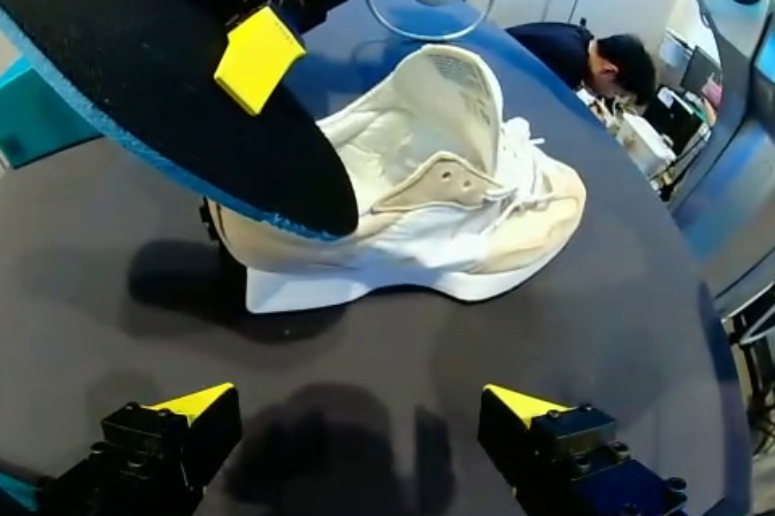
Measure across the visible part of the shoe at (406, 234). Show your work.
Actual span ≈ 14.7 cm
Opposite edges: (323, 120), (453, 297)
Apparent span = √((453 − 323)² + (297 − 120)²) = 220 px
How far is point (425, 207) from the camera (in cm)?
16.9
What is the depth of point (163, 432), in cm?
6.1
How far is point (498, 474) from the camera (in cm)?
17.4
